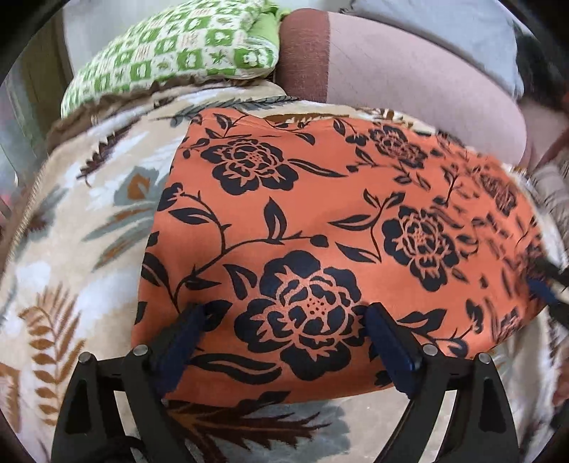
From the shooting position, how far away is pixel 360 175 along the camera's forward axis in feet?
0.589

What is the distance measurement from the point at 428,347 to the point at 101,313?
20.8 cm

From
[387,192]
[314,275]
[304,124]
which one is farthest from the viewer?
[304,124]

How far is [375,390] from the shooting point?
96 millimetres

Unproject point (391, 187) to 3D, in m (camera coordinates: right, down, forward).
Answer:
(0.097, -0.052, 0.174)

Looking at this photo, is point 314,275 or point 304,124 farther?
point 304,124

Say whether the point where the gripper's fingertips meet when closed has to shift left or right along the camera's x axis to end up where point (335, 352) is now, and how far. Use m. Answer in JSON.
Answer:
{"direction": "right", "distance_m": 0.027}

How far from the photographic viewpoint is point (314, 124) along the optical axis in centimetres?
22.7

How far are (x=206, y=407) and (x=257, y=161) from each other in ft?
0.610

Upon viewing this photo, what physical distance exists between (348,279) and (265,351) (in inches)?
2.47

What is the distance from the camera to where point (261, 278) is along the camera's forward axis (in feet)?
0.389

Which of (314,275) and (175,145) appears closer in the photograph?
(314,275)

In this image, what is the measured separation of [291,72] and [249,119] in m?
0.234

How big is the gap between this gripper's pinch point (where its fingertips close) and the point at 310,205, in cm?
7.1

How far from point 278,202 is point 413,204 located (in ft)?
0.386

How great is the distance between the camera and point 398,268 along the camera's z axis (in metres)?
0.133

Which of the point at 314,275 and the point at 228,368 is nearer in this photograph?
the point at 228,368

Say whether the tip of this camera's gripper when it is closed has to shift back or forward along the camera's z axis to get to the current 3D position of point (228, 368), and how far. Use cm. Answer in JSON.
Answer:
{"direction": "back", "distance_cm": 3.6}

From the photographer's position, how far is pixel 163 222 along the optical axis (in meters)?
0.128

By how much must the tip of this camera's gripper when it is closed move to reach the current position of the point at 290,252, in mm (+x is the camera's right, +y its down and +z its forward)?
(4, -31, 1)

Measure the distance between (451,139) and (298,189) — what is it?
0.409 m

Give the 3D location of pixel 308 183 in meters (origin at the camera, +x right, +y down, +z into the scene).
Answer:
(0.020, -0.049, 0.168)

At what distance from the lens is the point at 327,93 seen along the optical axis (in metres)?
0.342

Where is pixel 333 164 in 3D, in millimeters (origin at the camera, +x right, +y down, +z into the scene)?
(46, -74, 187)

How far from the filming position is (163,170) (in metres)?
0.206

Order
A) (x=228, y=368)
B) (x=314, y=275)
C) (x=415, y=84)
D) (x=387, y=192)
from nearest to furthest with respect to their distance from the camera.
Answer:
(x=228, y=368) → (x=314, y=275) → (x=387, y=192) → (x=415, y=84)

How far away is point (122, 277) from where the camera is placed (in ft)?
0.455
